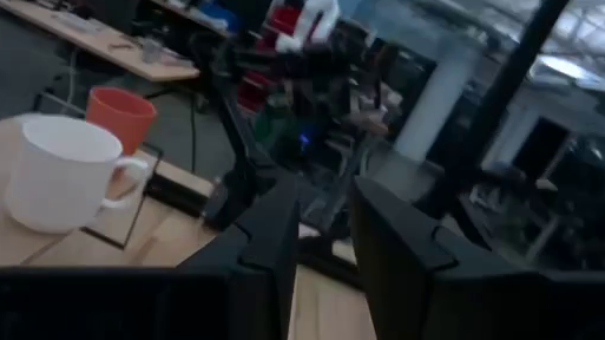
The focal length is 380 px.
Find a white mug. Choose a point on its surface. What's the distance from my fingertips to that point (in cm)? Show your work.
Where the fingertips would meet: pixel (331, 198), depth: about 11.0 cm
White mug: pixel (64, 175), depth: about 33.4 cm
Ahead = object depth - fingertip depth = 33.4 - 11.0 = 22.4 cm
Right of the fingertips: about -21.5 cm
Down from the fingertips: about 2.0 cm
Total distance = sqrt(ahead^2 + right^2 + down^2) = sqrt(22.4^2 + (-21.5)^2 + 2.0^2) = 31.1 cm
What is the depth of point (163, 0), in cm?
432.7
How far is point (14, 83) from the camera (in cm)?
287.5
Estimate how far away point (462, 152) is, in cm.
72.2
